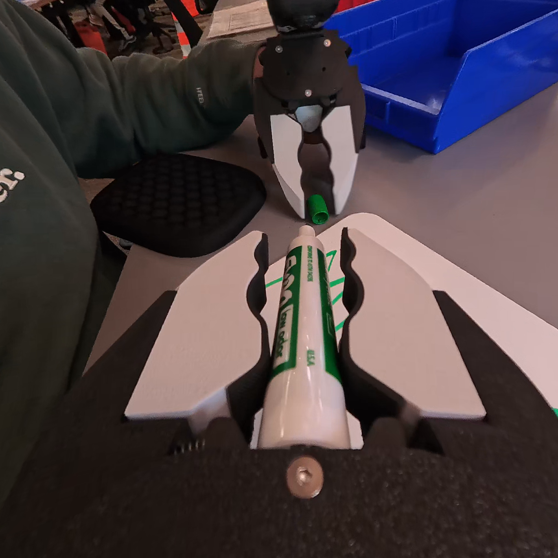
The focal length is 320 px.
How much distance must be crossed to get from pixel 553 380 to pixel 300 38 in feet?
0.990

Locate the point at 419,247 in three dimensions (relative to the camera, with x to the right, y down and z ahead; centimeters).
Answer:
(11.6, -2.7, 24.8)

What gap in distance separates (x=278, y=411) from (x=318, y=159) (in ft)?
1.110

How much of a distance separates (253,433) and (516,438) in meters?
0.155

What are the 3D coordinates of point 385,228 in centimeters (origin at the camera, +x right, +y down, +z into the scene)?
(9.4, -4.6, 26.7)

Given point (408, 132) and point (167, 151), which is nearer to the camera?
point (408, 132)

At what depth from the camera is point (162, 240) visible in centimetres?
28.8

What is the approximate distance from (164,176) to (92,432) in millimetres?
334

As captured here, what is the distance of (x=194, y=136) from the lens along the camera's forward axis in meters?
0.384

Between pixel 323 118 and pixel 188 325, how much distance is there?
24.7 cm

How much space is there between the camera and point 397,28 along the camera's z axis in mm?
413

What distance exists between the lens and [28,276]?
0.235m

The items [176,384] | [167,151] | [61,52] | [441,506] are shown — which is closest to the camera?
[441,506]

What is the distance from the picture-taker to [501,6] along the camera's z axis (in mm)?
391

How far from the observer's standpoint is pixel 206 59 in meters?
0.335

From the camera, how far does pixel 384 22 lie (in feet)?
1.309

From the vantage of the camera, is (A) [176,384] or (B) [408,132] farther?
(B) [408,132]

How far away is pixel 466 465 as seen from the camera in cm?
5.5

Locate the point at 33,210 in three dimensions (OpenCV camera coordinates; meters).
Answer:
(-0.178, -0.053, 0.246)

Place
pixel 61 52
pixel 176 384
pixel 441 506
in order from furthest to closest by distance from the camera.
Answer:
1. pixel 61 52
2. pixel 176 384
3. pixel 441 506

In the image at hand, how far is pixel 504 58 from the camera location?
0.879ft

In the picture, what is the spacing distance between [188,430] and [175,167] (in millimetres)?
347
